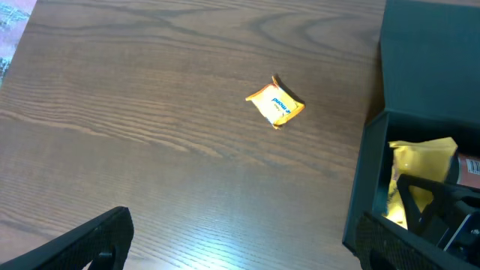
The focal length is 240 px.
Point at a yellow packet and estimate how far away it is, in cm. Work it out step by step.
Position in the image: (279, 107)
Edges: (261, 89), (291, 118)
Apparent span = √((291 − 261)² + (118 − 89)²) = 42 px
Real span ≈ 6.6 cm
Distance from the camera = focal length × real span ÷ apparent span = 240 × 6.6 ÷ 42 = 37.7 cm
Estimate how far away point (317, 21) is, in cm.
43.6
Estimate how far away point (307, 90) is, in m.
0.409
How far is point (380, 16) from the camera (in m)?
0.420
